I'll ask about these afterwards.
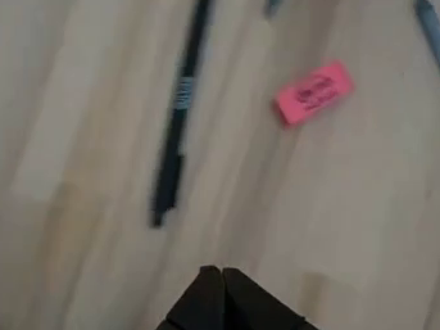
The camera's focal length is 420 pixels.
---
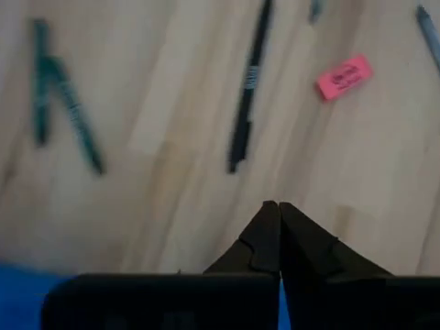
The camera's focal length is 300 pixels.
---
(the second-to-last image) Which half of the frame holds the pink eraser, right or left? right
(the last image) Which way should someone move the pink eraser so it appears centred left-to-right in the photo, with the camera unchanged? left
